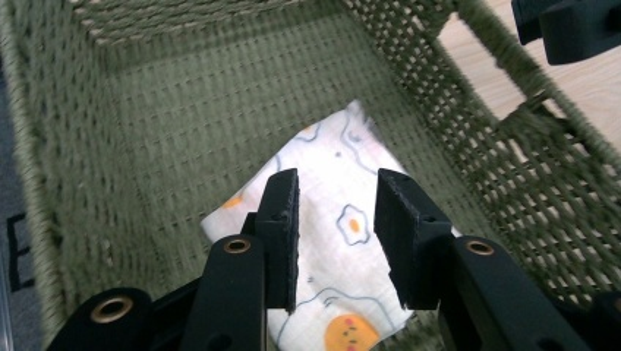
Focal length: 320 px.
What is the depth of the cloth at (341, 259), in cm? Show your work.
True size ≈ 14.6 cm
Endpoints: (275, 156), (389, 334)
Size in pixels = √((389 − 275)² + (334 − 156)²) = 211 px
Distance = focal length × true size / size in pixels = 320 × 14.6 / 211 = 22.1 cm
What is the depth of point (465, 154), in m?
0.26
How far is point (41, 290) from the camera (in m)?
0.12
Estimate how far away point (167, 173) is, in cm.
25.9
